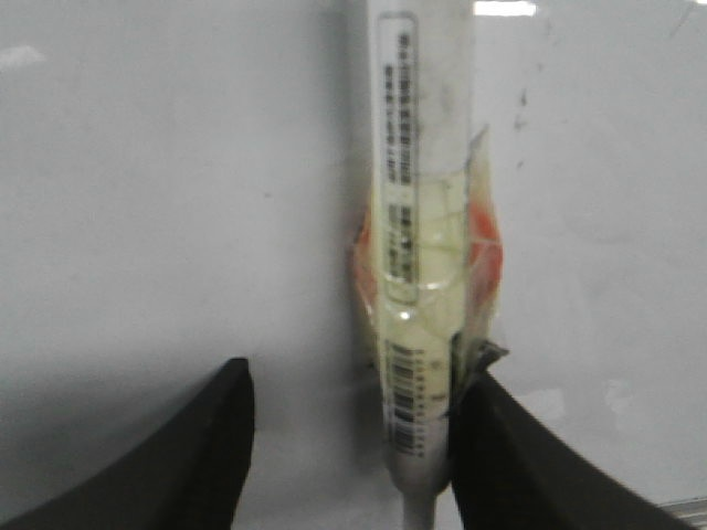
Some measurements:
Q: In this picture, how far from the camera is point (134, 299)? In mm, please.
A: Roughly 110mm from the viewpoint.
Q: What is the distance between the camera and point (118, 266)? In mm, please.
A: Estimated at 107mm.
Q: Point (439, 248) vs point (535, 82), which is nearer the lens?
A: Going with point (439, 248).
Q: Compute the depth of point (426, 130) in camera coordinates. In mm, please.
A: Depth: 74mm.
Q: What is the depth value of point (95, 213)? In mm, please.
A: Point (95, 213) sits about 104mm away.
